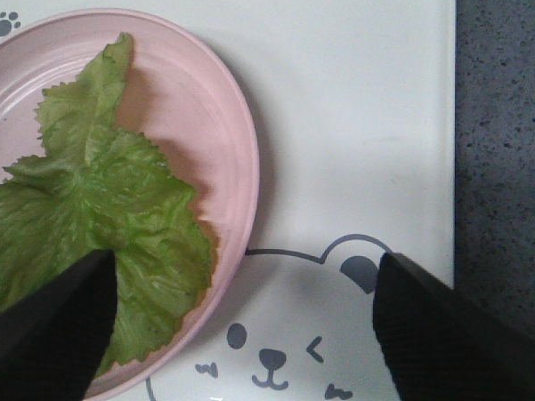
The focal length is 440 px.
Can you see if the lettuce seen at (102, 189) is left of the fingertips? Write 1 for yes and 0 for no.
1
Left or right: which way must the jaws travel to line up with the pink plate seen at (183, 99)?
left
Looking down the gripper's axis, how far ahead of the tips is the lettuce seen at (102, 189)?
9.0 cm
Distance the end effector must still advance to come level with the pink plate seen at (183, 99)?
13.2 cm
